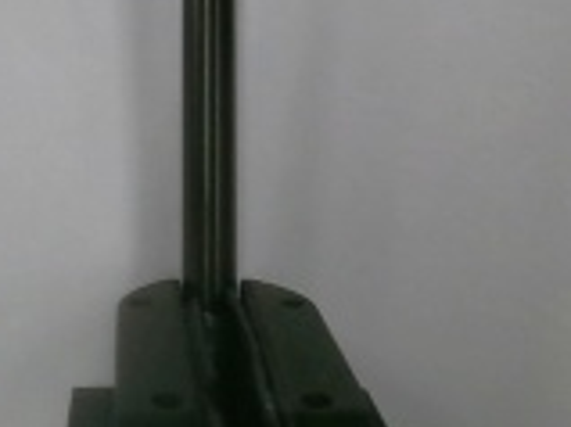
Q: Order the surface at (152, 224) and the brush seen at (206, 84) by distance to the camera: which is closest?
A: the brush seen at (206, 84)
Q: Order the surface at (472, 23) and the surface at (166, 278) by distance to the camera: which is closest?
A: the surface at (166, 278)
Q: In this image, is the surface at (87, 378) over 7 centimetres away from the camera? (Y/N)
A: Y
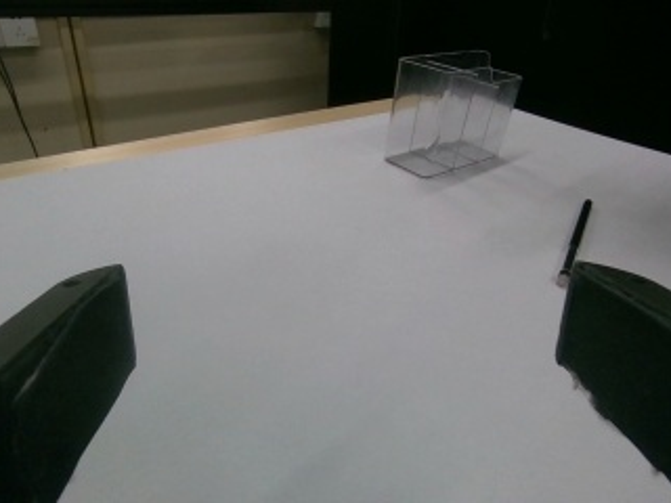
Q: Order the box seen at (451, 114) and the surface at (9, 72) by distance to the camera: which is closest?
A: the box seen at (451, 114)
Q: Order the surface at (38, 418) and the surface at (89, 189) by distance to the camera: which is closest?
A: the surface at (38, 418)
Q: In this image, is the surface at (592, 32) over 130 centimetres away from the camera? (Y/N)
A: N
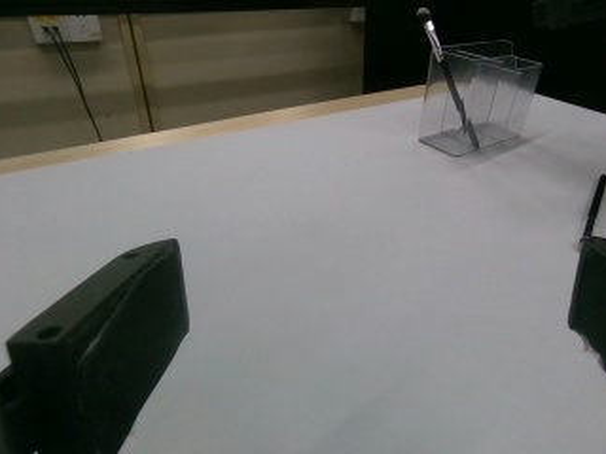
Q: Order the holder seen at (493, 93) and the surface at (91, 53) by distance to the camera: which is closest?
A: the holder seen at (493, 93)
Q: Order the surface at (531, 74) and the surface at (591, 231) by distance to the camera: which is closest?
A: the surface at (591, 231)
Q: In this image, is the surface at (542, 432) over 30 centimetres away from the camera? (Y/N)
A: N
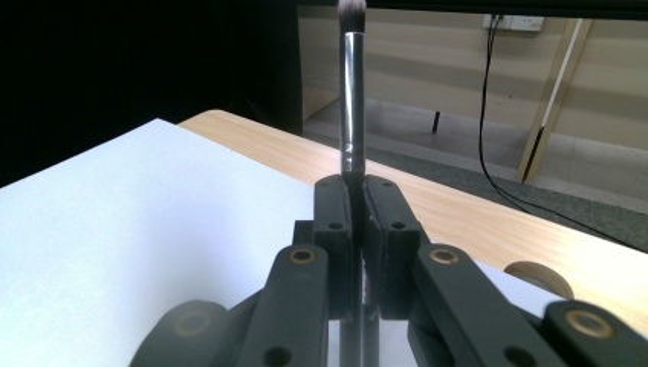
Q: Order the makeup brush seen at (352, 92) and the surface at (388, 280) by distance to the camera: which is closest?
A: the surface at (388, 280)
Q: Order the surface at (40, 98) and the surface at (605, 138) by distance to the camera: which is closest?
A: the surface at (40, 98)
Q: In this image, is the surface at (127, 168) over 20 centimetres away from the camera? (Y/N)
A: Y
